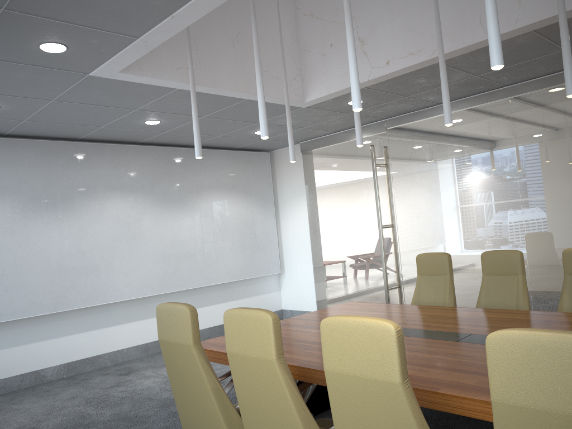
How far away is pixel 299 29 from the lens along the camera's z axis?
21.6 feet

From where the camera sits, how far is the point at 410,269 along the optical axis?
316 inches

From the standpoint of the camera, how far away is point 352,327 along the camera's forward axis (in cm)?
224

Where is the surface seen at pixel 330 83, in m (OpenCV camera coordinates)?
(0.56, -1.65, 6.25)

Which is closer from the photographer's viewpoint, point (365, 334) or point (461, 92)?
point (365, 334)

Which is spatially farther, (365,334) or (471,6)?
(471,6)

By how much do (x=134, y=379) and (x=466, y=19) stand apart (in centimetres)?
599

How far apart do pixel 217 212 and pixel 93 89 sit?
416 centimetres

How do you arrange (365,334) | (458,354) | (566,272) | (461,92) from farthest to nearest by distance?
(461,92)
(566,272)
(458,354)
(365,334)

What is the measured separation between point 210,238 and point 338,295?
2573mm

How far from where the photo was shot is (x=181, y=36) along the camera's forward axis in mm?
5312

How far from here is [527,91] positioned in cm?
659

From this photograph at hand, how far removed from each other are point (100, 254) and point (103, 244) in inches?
6.2

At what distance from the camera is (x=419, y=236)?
25.8ft

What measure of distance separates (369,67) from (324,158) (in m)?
3.50

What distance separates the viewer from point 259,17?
241 inches

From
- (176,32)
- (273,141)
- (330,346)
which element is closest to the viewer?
(330,346)

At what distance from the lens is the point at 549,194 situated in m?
6.48

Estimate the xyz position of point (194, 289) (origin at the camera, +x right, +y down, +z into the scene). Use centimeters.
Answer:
(-164, 134, 887)

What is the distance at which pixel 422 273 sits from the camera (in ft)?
19.3

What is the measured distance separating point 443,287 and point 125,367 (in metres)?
4.81

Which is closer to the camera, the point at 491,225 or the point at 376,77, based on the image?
the point at 376,77

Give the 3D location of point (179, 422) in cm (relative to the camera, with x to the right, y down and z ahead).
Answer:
(-107, 210, 499)
